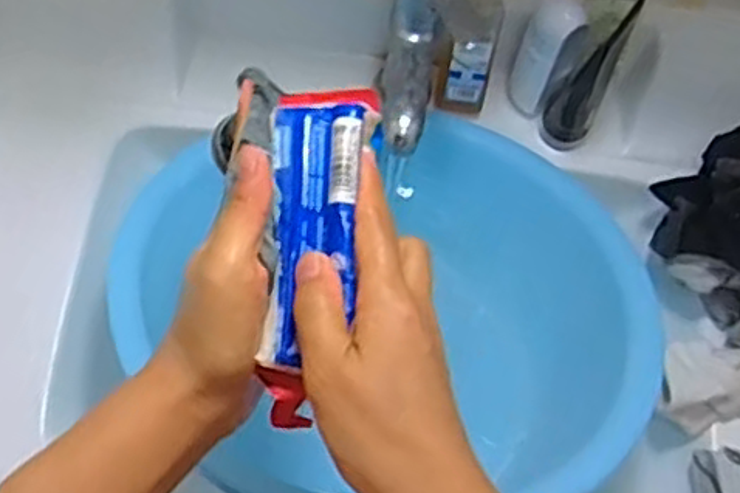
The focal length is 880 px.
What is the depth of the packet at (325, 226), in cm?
38.6
